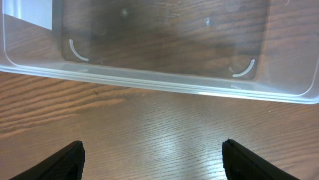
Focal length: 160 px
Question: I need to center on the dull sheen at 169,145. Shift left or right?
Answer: right

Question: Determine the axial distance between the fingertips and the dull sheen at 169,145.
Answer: 12.1 centimeters

